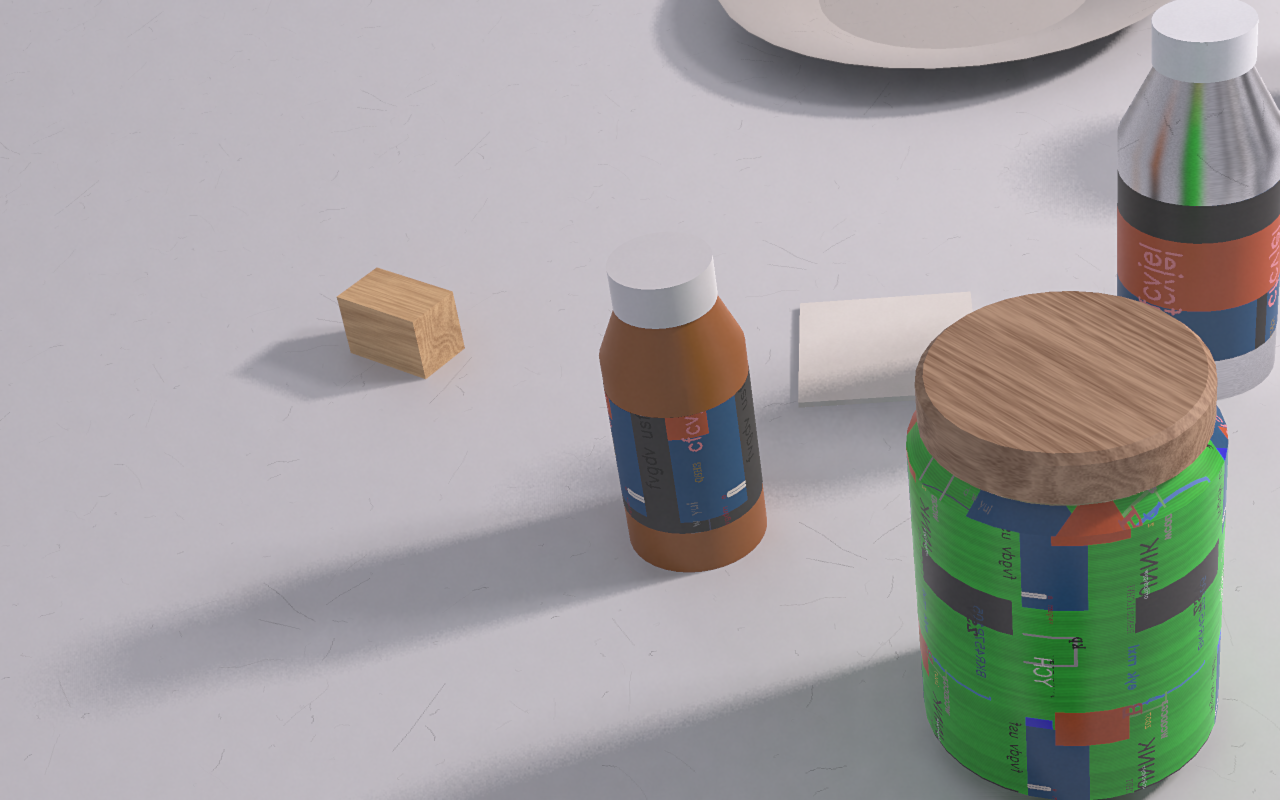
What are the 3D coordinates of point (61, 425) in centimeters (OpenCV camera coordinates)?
(-20.1, 0.9, 73.5)

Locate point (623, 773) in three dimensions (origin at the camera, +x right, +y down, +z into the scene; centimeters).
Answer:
(-0.4, 10.0, 56.4)

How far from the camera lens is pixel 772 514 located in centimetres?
64.4

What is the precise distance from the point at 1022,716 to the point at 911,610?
8.9 centimetres

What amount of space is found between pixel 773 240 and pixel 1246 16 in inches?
8.37

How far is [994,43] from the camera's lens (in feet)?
2.85

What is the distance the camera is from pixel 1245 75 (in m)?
0.61

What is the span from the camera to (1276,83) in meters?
0.82

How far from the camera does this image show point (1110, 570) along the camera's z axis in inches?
19.04

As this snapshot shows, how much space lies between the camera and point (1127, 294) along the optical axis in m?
0.66

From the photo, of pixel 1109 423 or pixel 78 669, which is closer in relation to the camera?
pixel 1109 423

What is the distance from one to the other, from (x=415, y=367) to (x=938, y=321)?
180mm

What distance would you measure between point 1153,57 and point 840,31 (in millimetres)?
287

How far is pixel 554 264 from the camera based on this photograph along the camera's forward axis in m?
0.78

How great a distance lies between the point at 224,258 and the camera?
2.673ft

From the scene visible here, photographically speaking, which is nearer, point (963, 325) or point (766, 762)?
point (963, 325)

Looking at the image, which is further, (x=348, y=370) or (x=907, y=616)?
(x=348, y=370)
